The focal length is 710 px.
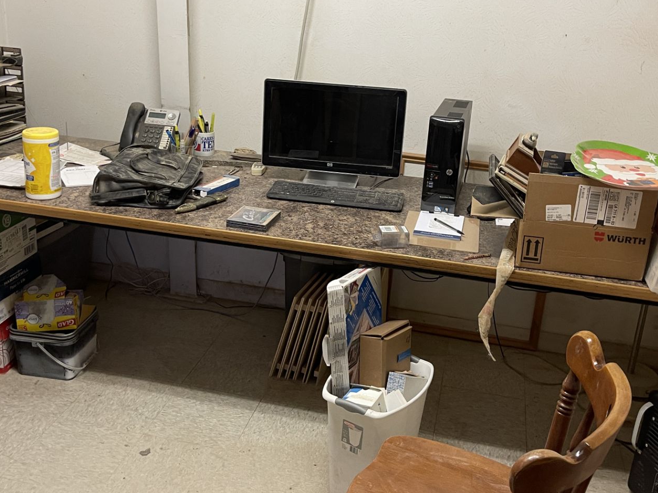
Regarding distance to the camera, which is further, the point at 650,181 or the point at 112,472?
the point at 112,472

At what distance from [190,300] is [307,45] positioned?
1.30m

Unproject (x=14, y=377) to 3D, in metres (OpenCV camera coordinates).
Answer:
(-1.17, 0.49, 2.64)

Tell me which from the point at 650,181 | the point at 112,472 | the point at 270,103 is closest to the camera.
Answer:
the point at 650,181

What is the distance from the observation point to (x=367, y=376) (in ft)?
6.91

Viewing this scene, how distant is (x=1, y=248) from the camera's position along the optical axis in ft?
8.24

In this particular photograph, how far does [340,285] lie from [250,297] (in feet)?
4.73

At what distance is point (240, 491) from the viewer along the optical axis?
7.11 ft

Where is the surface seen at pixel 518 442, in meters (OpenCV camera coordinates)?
(0.64, 0.66, 2.44)

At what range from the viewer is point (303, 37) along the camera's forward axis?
9.17 ft

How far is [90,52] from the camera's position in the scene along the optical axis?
9.90 ft

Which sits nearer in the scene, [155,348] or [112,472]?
[112,472]

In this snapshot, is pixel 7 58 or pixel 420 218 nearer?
pixel 420 218

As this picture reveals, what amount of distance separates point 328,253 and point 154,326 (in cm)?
121

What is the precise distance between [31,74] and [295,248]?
68.9 inches

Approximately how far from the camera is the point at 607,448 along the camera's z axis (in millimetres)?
1108

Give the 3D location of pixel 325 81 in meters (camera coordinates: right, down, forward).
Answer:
(-0.01, -0.68, 2.86)

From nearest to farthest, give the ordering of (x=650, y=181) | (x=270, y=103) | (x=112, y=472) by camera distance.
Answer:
(x=650, y=181) → (x=112, y=472) → (x=270, y=103)

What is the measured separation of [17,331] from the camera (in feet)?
8.54

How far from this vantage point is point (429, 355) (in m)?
2.96

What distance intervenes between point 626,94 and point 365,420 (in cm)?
157

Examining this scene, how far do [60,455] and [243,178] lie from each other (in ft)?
3.76

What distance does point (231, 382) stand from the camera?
2.69 metres
